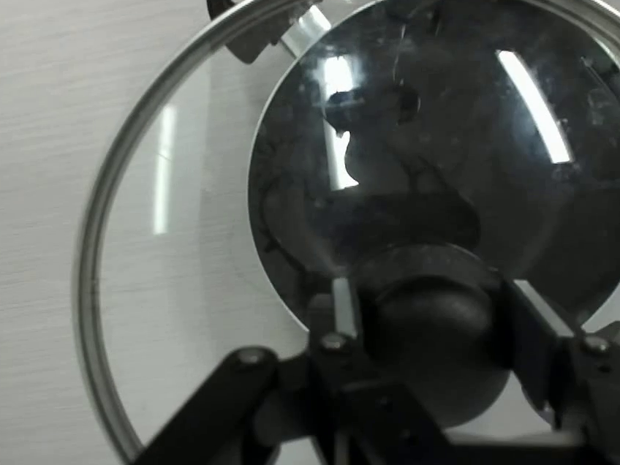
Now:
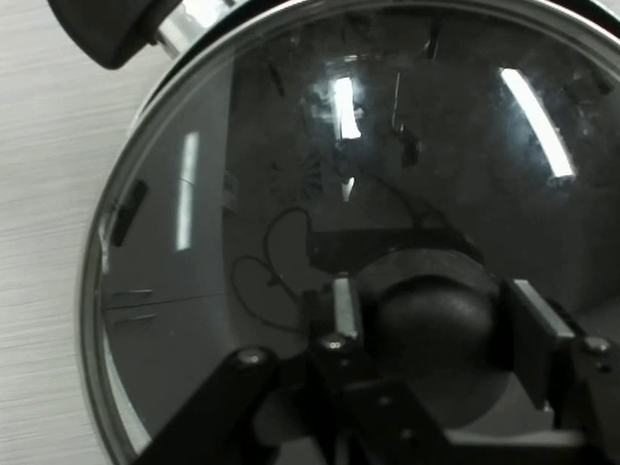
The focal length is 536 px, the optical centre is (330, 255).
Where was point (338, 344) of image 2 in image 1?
on the gripper
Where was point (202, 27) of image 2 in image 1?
[314, 37]
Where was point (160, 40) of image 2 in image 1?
[284, 43]
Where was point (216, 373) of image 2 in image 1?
on the gripper
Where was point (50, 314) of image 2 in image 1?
[185, 222]
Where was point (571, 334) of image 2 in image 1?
on the gripper
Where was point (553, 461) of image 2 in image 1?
on the gripper
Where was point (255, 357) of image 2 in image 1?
on the gripper
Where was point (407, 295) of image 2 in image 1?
moved
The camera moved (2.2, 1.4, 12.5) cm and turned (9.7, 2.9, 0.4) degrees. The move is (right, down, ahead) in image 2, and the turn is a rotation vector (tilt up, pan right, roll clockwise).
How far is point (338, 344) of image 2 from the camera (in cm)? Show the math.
In image 1: it moves with the camera, so can't triangulate
Depth ≈ 12.4 cm
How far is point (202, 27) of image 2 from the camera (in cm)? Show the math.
In image 1: (314, 37)
Lens distortion: small
Corrected for the turn = (314, 37) rotated by (-9.7, -2.9, -0.4) degrees = (287, 137)
Shift in y = 137 - 27 = 110 px
Pixels from centre = 137 - 255 = -118 px
Depth = (focal length · move down - pixels from centre · move ahead) / shift = (536 · 1.4 - (-118) · 12.5) / 110 = (750.4 - (-1475)) / 110 = 2225.4 / 110 = 20.2 cm
